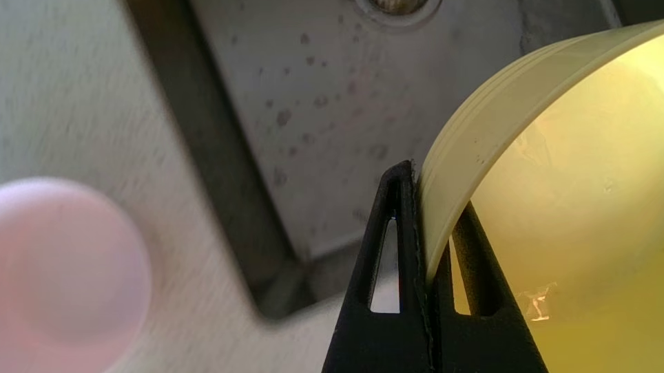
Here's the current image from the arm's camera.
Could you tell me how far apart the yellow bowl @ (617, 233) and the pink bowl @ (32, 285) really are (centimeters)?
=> 34 cm.
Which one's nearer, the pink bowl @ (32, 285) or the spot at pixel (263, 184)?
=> The pink bowl @ (32, 285).
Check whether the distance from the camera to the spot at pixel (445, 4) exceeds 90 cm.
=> No.
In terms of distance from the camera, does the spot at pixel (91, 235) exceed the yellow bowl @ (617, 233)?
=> Yes.
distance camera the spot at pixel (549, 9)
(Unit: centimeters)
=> 53 cm.
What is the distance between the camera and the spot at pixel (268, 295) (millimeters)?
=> 347 mm.
